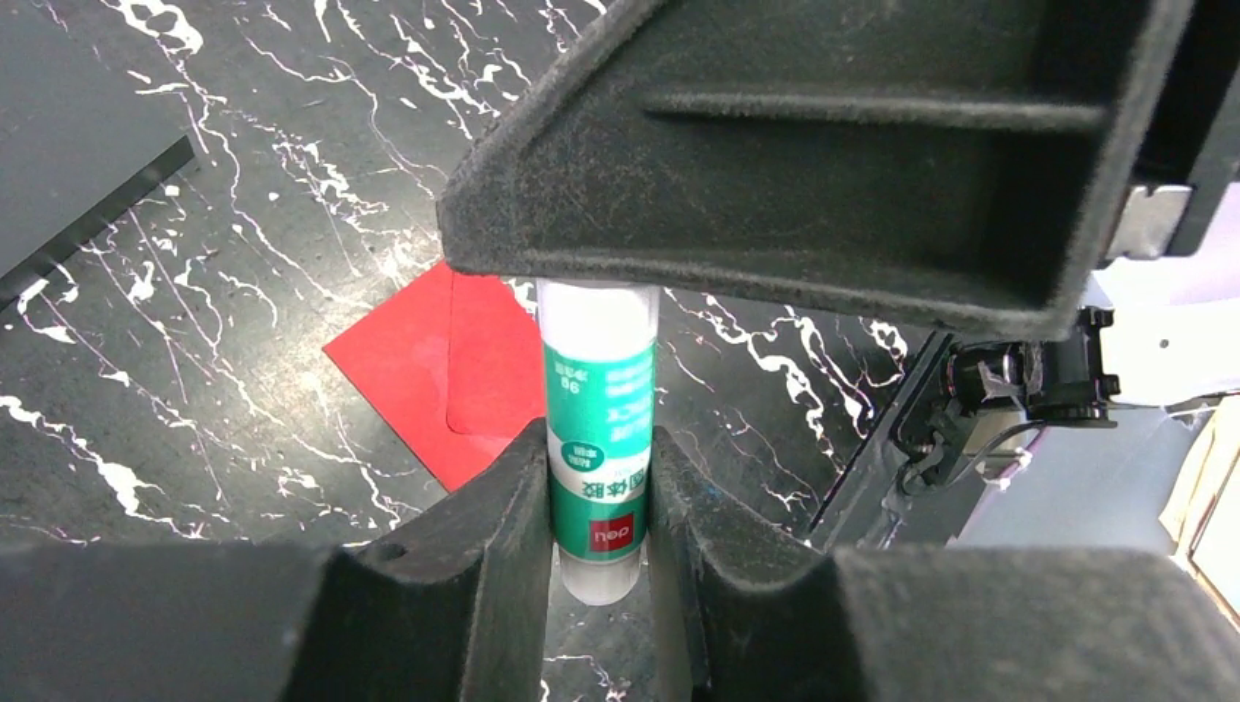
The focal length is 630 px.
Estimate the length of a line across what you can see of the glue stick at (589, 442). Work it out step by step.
Real size ≈ 1.8 cm
Edges: (549, 441), (650, 445)
Size in pixels = √((650 − 549)² + (445 − 441)²) = 101 px
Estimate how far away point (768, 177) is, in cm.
8.1
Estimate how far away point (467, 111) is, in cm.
41.3
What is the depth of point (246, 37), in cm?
36.3
